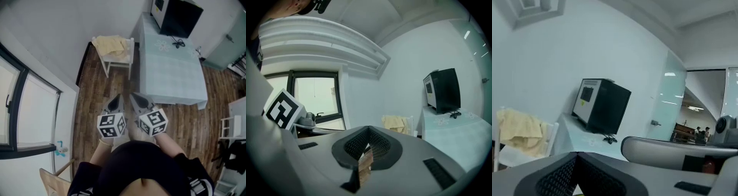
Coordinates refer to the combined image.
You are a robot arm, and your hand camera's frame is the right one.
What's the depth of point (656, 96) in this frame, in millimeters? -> 2115
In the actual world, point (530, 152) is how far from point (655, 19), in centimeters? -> 285.9
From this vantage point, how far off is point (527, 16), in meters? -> 0.901
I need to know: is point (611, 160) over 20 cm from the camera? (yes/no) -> no
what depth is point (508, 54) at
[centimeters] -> 83.2
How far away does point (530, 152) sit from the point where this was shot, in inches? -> 17.6
